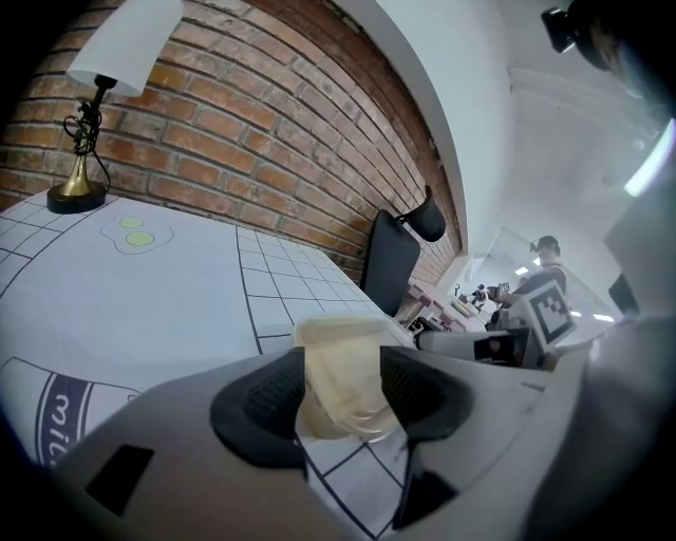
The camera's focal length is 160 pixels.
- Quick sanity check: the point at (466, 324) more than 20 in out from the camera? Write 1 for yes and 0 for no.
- 1
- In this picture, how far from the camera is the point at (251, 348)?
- From the viewpoint of this photo, the point at (251, 348) is 5.5 in away.
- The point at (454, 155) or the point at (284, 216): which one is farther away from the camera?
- Between the point at (284, 216) and the point at (454, 155), the one that lies farther from the camera is the point at (454, 155).
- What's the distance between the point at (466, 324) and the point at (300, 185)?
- The segment joining the point at (466, 324) and the point at (300, 185) has a length of 46.0 in.
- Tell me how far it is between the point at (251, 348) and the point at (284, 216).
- A string stretched from the point at (251, 348) to the point at (284, 216) would measure 16.0 in.
